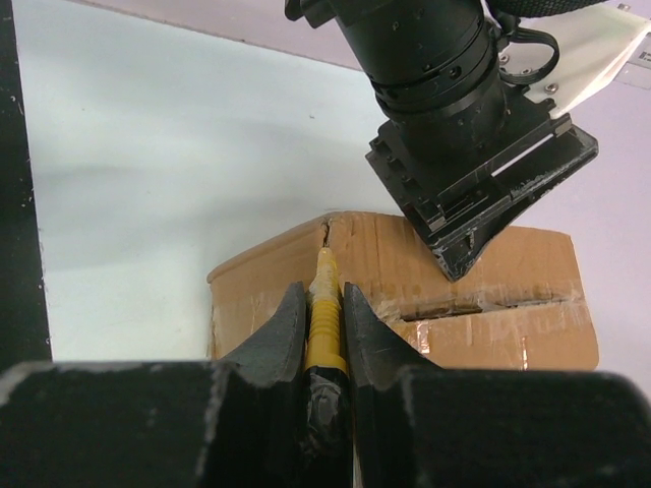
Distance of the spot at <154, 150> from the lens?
16.1 inches
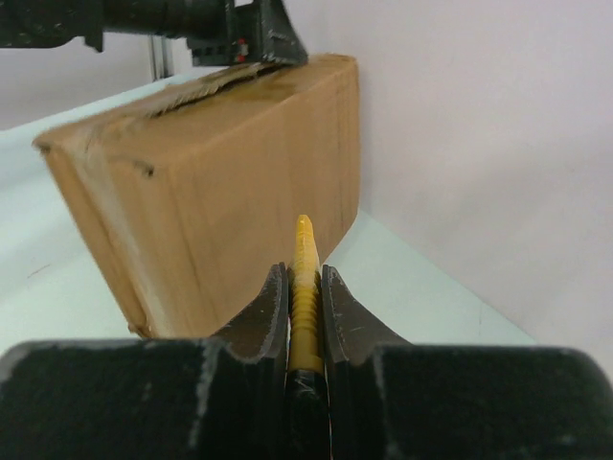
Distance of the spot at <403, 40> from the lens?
16.5 inches
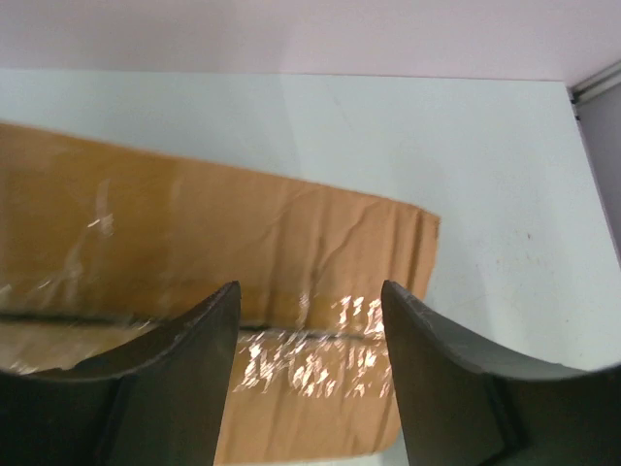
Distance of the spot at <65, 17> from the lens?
11.7 inches
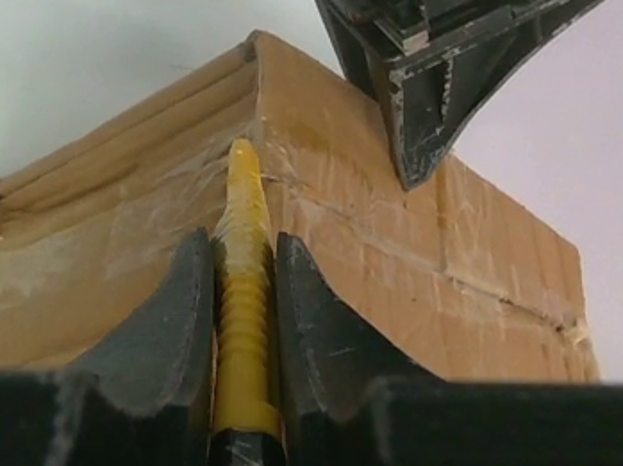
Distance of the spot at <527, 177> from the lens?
29.2 inches
